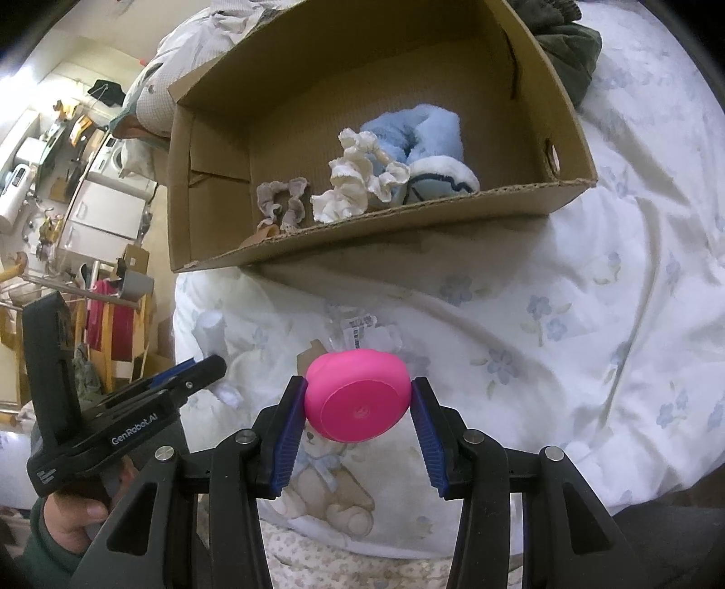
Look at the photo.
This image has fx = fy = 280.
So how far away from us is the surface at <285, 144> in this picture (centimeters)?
24.2 centimeters.

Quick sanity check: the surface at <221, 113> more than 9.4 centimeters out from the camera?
Yes

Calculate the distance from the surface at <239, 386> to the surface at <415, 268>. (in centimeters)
Looks like 20.1 centimeters.

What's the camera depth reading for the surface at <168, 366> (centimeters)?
Its depth is about 102.0 centimeters.

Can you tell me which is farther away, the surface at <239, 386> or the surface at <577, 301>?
It would be the surface at <239, 386>.

